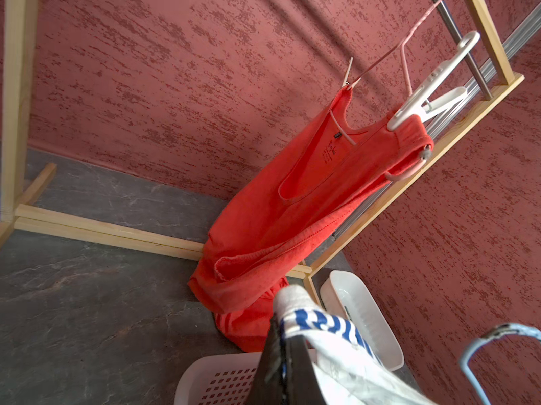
**camera to the spot at pixel (509, 111) distance pls
a. 0.63 m b. 1.08 m**
a.

**Is distance camera to the spot at pixel (139, 233) smaller than 0.7 m?
a. Yes b. No**
a.

**Estimate the camera's range to the spot at pixel (63, 164).
a. 0.25 m b. 0.07 m c. 0.13 m d. 0.49 m**
d.

**I'm checking: the spot at pixel (131, 178) further than 0.25 m from the camera?
a. No b. Yes**
b.

**how far away is the spot at pixel (485, 329) from the camera in this shot
a. 1.14 m b. 0.58 m**
b.

**Let me know the depth of the spot at pixel (230, 109).
a. 0.55 m b. 1.21 m**
a.

**Judging from the image, how far is the spot at pixel (131, 178) from the spot at pixel (230, 109)?
a. 0.41 m b. 0.28 m c. 0.19 m**
b.

**Estimate, in the real 3D scene, the distance from the spot at pixel (323, 25) to the spot at pixel (63, 164).
a. 0.33 m b. 0.60 m**
b.

